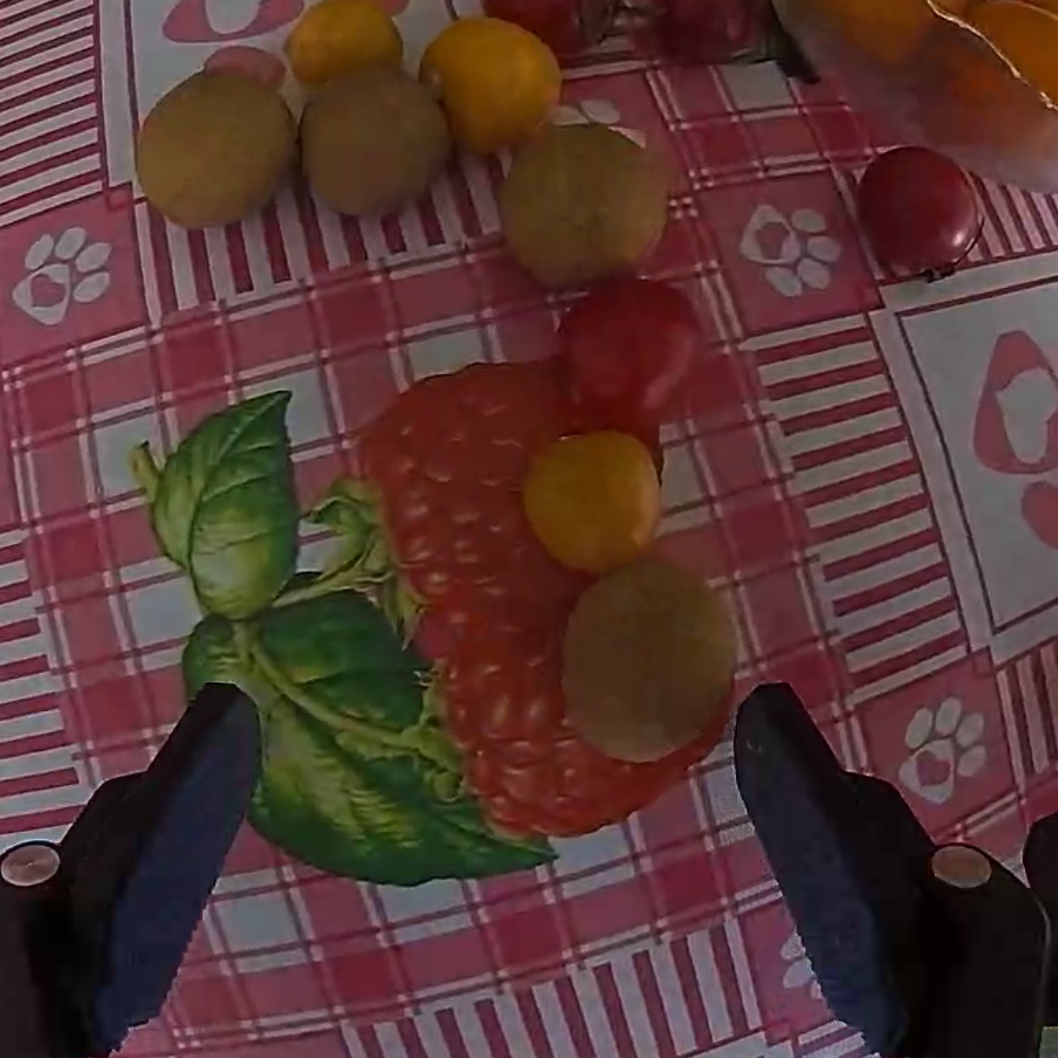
If every pixel's x is replaced by the image width minus x, which side of the small yellow fruit seen at (347, 30) does the yellow-orange tomato seen at (591, 488) land on, left or right?
Answer: left
If the small yellow fruit seen at (347, 30) is going to bump into the red cherry tomato seen at (628, 340) by moving sideways, it has to move which way in the picture, right or left?
Answer: right
